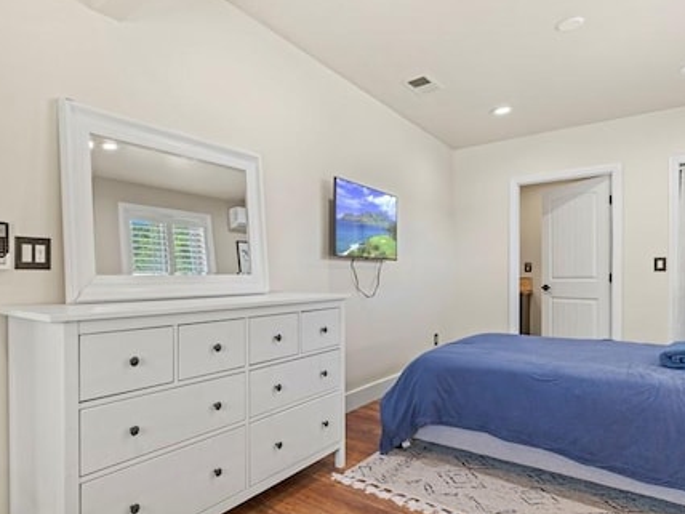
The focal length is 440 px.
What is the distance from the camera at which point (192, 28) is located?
2.27m

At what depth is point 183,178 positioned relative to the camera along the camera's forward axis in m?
2.10

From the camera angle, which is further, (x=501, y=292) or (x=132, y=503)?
(x=501, y=292)

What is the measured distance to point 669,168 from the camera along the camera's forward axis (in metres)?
4.42

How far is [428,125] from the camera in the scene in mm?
4632

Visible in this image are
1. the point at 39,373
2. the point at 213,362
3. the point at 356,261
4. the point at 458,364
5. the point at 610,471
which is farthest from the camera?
the point at 356,261

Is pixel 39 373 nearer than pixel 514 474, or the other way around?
pixel 39 373

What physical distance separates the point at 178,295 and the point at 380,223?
2.07 metres

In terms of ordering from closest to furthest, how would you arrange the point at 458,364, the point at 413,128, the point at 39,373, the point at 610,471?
the point at 39,373 < the point at 610,471 < the point at 458,364 < the point at 413,128

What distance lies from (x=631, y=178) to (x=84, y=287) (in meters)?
4.81

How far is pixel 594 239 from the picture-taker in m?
4.79

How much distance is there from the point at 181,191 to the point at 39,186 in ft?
2.11

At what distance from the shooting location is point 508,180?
202 inches

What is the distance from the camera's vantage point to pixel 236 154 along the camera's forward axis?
7.86 feet

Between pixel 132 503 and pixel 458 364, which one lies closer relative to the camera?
pixel 132 503

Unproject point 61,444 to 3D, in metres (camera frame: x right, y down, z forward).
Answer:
(-0.84, 0.56, 1.17)

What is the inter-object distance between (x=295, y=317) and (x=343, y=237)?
3.94 ft

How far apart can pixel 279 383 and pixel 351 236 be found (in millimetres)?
1546

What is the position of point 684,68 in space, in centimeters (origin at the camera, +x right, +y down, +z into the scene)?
(242, -135, 361)

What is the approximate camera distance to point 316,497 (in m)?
2.04

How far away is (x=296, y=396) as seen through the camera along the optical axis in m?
2.09

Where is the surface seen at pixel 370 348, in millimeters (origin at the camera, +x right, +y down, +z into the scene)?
(207, 761, 3629)

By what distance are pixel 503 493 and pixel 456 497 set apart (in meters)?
0.24
